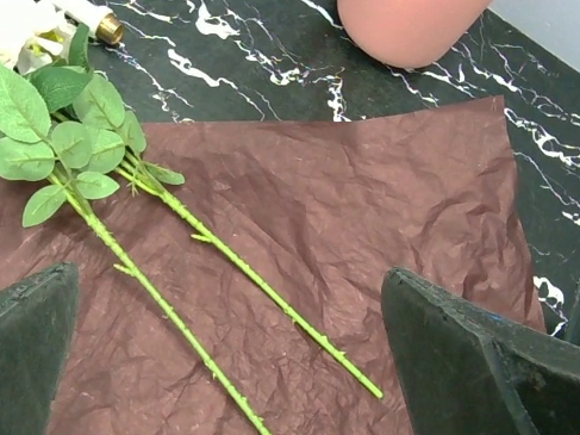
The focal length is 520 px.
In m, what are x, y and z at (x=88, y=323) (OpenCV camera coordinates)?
(-0.138, 0.073, 0.340)

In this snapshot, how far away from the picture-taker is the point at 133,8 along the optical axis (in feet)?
1.436

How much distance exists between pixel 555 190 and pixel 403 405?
27.8 centimetres

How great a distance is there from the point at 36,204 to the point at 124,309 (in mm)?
96

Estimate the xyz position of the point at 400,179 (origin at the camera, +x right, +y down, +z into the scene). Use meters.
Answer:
(0.093, -0.032, 0.451)

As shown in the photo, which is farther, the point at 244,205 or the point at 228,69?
the point at 228,69

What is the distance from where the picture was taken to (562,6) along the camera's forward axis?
21.96 inches

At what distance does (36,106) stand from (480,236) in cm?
35.6

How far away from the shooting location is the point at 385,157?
0.453 metres

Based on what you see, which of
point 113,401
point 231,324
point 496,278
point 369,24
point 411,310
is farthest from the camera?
point 369,24

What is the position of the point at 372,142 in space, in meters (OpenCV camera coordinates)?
(0.070, -0.065, 0.455)

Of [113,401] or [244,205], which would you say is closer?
[113,401]

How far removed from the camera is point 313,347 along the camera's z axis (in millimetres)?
392

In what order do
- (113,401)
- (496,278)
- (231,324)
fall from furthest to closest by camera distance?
1. (496,278)
2. (231,324)
3. (113,401)

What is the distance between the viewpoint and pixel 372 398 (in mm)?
395

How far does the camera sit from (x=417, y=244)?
439 mm

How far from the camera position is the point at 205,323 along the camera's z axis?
36.8cm

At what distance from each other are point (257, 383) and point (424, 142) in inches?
9.76

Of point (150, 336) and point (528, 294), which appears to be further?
point (528, 294)

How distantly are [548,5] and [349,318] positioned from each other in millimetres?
406

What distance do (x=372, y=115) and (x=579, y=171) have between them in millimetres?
235

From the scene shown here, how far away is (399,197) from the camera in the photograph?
44.7 cm

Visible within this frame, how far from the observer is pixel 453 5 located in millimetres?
438
